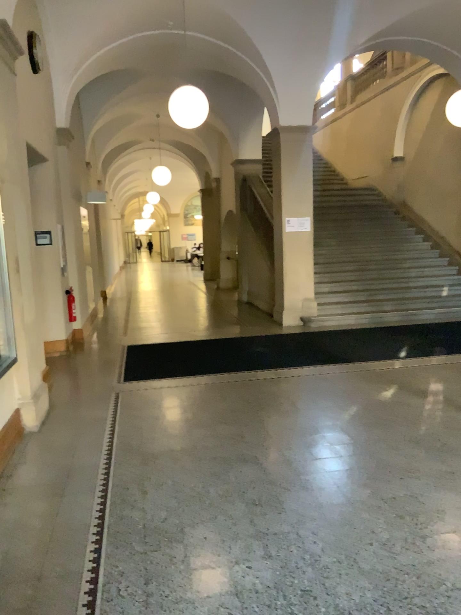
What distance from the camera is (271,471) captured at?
342 cm

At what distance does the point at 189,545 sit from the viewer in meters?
2.62

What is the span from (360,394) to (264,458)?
170cm

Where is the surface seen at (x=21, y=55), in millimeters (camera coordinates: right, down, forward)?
(-1779, -2100, 4391)

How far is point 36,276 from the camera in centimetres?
475

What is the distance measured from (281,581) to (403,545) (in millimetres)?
682

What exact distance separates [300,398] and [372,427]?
96 cm

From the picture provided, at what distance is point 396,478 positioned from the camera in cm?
326

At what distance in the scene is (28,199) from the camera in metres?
4.49

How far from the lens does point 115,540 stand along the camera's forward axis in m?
2.69

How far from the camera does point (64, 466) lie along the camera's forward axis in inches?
141

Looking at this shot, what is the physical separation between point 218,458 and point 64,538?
1.22 m

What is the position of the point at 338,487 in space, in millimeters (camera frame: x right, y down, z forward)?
(671, 1150, 3158)

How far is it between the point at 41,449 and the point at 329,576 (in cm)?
244

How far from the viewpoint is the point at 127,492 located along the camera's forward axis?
10.5 feet

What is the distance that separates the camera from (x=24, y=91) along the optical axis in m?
4.41

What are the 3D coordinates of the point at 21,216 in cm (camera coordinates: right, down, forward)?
(-172, -70, 425)
